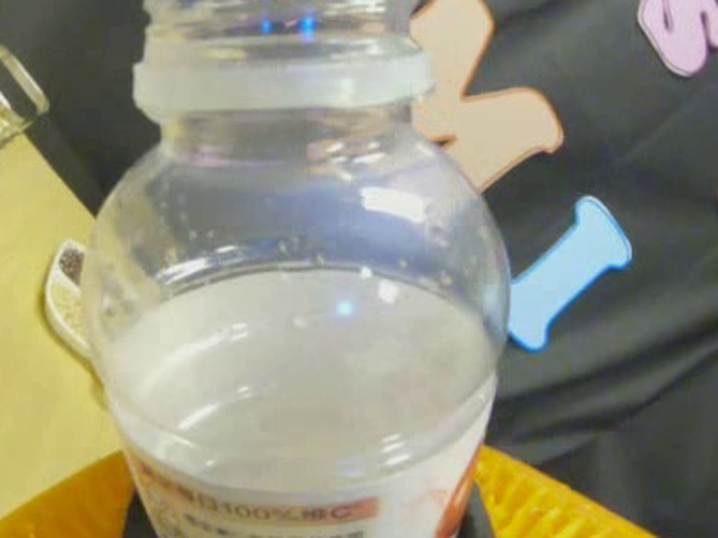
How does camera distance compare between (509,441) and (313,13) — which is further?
(509,441)

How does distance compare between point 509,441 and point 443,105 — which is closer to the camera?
point 443,105

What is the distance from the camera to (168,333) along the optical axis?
77 mm

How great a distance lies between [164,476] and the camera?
8.2 centimetres

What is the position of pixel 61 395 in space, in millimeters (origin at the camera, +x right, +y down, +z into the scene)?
(-183, 96, 337)

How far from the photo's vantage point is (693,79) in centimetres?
101.7

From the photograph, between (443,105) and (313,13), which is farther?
(443,105)

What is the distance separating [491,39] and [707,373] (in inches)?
32.56

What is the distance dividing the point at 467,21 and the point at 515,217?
364 mm

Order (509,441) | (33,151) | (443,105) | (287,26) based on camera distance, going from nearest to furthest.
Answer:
(287,26) → (33,151) → (443,105) → (509,441)

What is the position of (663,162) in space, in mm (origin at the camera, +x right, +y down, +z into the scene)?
(578, -213, 1017)

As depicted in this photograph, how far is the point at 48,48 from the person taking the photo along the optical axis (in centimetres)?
71.5

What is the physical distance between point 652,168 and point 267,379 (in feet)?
3.64

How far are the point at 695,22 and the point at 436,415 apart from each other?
4.228ft

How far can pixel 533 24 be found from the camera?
887mm

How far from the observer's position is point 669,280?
1.04m

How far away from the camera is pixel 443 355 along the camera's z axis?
8.2cm

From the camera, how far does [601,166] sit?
97.2cm

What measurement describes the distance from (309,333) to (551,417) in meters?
1.02

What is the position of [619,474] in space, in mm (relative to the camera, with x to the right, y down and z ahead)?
(466, 432, 953)

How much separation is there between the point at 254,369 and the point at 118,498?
0.06 m

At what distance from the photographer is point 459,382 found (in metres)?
0.08

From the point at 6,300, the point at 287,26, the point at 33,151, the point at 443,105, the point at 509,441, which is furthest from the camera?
the point at 509,441
